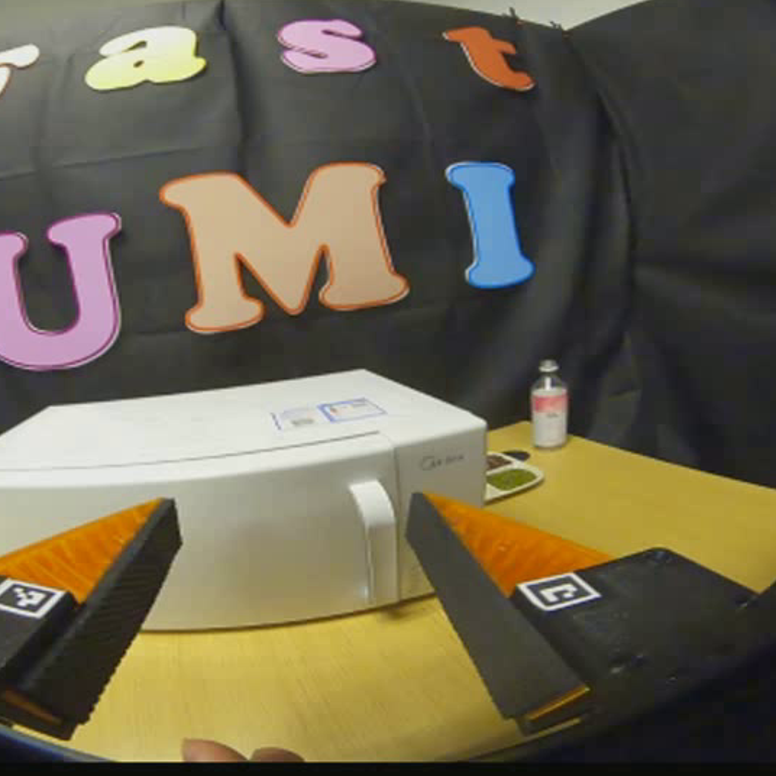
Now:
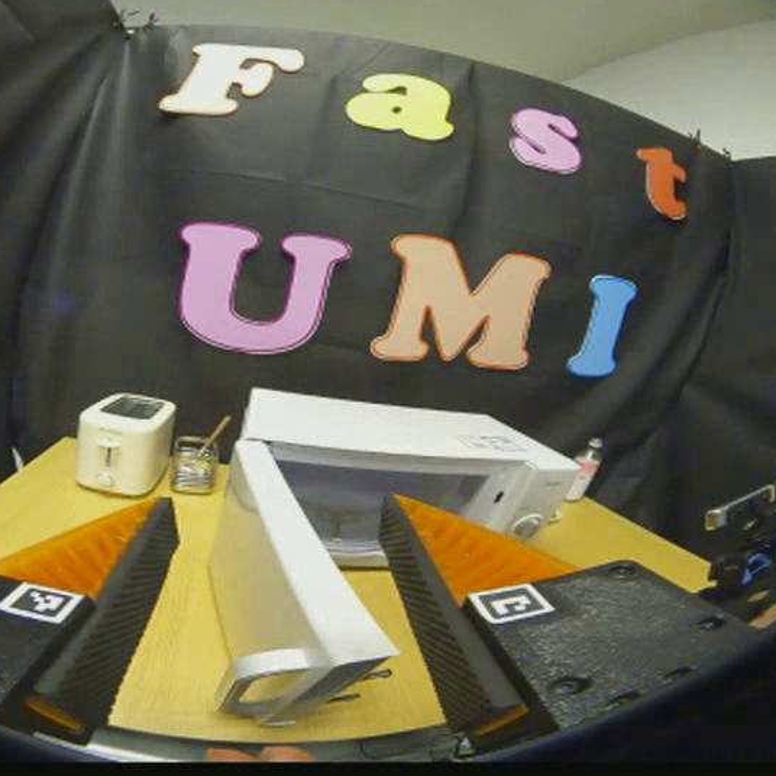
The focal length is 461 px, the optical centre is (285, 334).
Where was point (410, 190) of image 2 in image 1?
[173, 135]
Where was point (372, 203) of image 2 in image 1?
[134, 162]
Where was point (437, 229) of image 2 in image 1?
[217, 165]
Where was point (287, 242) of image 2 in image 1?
[52, 233]
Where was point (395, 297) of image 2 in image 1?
[192, 255]
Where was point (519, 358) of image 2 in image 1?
[393, 286]
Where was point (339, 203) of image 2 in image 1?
[97, 174]
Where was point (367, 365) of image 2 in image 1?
[197, 345]
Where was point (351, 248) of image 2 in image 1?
[119, 217]
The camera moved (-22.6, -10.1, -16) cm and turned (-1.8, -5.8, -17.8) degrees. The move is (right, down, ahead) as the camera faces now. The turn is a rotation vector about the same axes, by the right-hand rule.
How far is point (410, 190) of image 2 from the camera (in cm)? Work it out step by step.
Same point in image 1: (173, 135)
Lens distortion: too large to triangulate
Estimated depth ≈ 82.0 cm
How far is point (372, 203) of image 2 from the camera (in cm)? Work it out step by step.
Same point in image 1: (134, 162)
Lens distortion: too large to triangulate
Estimated depth ≈ 82.3 cm
